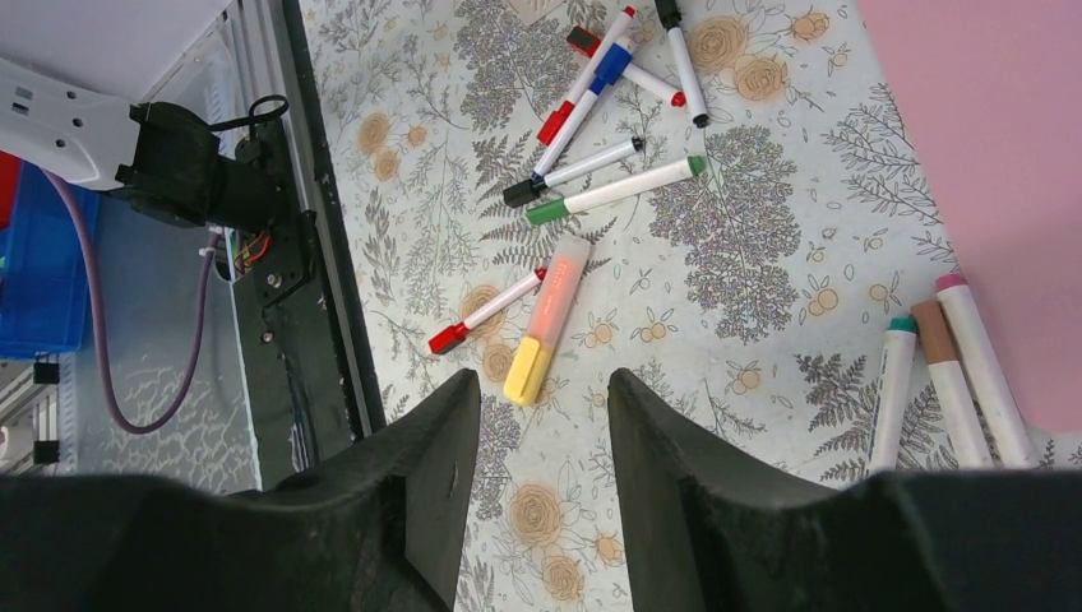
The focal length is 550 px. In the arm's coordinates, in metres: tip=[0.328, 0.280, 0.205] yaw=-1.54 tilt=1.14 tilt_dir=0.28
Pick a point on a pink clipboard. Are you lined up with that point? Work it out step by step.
Pink clipboard: at (979, 58)
Where the gripper would land if lowered vertically: (712, 403)
Gap right in the picture ~ 0.146 m
Gap up in the picture ~ 0.171 m
Picture right, in the arm's axes = (cos(yaw), sin(yaw)) = (cos(-1.54), sin(-1.54)) = (0.031, -1.000)
Picture up, in the arm's axes = (-sin(yaw), cos(yaw)) = (1.000, 0.031)
Move = gap right * picture right + gap up * picture up = 0.146 * (0.031, -1.000) + 0.171 * (1.000, 0.031) = (0.176, -0.141) m
New position = tip + move = (0.328, 0.280) + (0.176, -0.141) = (0.504, 0.139) m
Length of the move = sqrt(0.176**2 + (-0.141)**2) = 0.226 m
Lined up (within 0.02 m)? 0.226 >= 0.02, so no
